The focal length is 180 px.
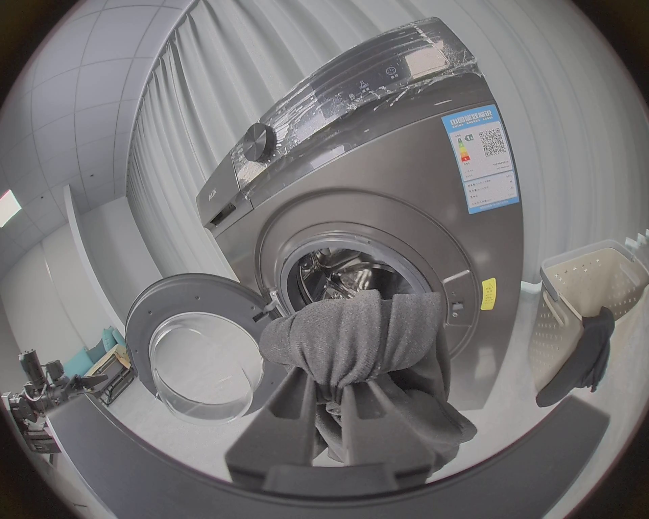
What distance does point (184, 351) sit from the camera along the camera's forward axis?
0.334 metres

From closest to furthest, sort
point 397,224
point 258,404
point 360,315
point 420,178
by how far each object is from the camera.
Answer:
1. point 360,315
2. point 420,178
3. point 397,224
4. point 258,404

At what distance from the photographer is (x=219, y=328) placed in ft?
1.209

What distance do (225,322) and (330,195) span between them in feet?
1.213

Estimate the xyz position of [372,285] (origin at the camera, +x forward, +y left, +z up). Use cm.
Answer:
(68.0, -18.4, -10.1)

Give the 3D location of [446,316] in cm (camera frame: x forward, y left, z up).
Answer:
(24.9, -19.9, -9.5)

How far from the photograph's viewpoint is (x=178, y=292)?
1.067 feet

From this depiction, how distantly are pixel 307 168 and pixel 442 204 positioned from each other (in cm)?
18.4

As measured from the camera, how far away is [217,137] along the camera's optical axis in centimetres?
84.4

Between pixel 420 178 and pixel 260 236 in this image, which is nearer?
pixel 420 178

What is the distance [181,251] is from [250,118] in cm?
175.0

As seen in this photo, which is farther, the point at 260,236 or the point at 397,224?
the point at 260,236

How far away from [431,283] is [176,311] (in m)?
0.522

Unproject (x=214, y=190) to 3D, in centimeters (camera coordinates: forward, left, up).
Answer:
(33.8, 25.0, 15.5)

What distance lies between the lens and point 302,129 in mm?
203

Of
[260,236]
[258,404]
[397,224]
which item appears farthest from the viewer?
[258,404]

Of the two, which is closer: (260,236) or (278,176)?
(278,176)

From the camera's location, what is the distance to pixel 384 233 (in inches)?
9.52

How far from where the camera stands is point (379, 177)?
0.201 metres

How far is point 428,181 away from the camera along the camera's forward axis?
0.179m

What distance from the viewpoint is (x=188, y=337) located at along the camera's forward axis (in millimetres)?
338

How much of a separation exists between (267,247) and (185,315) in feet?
0.858

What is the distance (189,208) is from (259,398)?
1.562 metres
